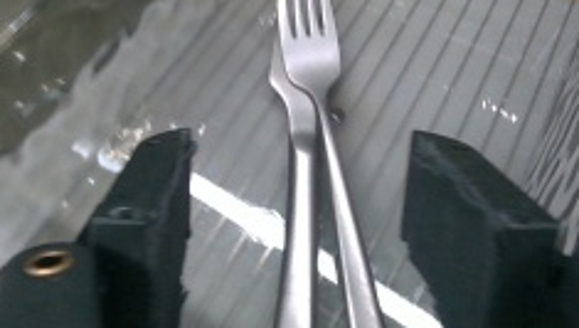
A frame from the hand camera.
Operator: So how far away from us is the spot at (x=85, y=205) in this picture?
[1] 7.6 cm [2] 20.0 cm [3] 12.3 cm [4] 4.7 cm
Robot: 2
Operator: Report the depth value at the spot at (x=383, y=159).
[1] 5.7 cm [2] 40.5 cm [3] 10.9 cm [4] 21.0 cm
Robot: 4
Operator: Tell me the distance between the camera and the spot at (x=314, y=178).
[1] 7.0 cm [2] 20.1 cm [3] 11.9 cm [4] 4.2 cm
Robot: 2
